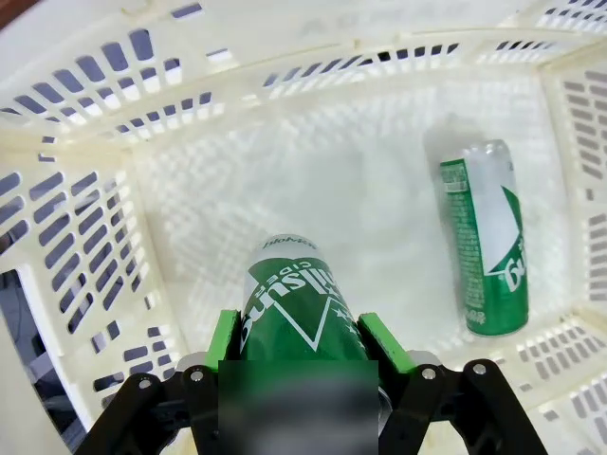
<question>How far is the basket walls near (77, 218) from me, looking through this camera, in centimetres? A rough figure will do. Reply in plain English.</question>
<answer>From where the picture was taken, the basket walls near (77, 218) is about 17 cm away.</answer>
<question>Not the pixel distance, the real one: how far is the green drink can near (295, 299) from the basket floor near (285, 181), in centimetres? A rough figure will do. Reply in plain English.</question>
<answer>A string stretched from the green drink can near (295, 299) to the basket floor near (285, 181) would measure 13 cm.</answer>
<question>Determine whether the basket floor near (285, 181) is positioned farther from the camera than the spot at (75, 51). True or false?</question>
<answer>True</answer>
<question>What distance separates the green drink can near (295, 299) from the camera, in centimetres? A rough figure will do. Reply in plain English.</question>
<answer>The camera is separated from the green drink can near (295, 299) by 13 cm.</answer>
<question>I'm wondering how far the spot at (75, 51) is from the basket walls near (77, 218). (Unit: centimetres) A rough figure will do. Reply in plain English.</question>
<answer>Between the basket walls near (77, 218) and the spot at (75, 51), the distance is 12 cm.</answer>
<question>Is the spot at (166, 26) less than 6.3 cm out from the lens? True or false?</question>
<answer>False</answer>
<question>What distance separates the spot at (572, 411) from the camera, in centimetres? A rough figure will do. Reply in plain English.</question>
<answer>The camera is separated from the spot at (572, 411) by 15 cm.</answer>
